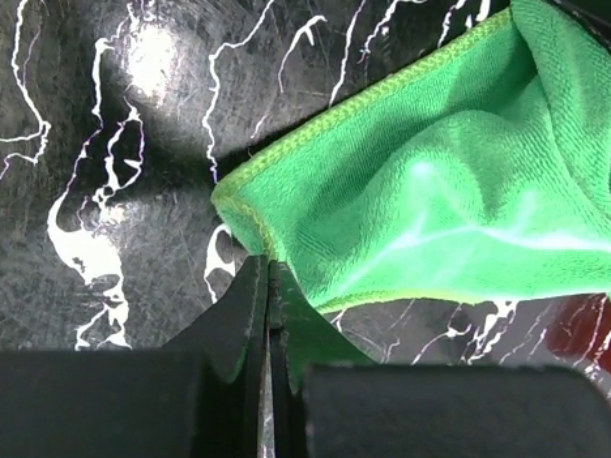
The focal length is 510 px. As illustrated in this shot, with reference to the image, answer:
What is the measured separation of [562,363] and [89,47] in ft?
1.111

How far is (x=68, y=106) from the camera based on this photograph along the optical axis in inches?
5.58

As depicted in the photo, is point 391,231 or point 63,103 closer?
point 63,103

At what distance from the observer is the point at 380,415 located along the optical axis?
0.108 feet

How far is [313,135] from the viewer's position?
176 millimetres

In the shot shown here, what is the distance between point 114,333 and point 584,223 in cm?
17.0

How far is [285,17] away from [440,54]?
0.063 m

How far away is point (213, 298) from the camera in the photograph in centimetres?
19.5

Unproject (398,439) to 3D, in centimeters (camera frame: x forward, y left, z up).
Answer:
(3.2, -0.6, -1.3)

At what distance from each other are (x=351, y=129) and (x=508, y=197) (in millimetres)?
58

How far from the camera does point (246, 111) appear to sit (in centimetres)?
16.7

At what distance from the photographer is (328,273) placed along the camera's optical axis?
174mm

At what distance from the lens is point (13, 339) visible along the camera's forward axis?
16.6 centimetres

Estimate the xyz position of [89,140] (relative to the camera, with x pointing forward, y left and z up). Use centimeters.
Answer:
(14.9, 6.5, 2.7)

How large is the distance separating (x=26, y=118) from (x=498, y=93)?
0.168m

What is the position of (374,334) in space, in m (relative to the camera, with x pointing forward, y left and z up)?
(0.247, -0.032, -0.050)

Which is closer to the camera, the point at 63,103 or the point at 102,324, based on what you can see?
the point at 63,103

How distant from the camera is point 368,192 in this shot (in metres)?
0.178

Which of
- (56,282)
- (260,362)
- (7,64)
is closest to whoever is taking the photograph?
(260,362)

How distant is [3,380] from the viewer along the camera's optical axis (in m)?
0.033

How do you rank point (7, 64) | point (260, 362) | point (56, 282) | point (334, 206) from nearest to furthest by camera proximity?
point (260, 362) < point (7, 64) < point (56, 282) < point (334, 206)

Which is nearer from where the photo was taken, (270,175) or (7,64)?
(7,64)

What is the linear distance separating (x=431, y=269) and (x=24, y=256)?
151 millimetres
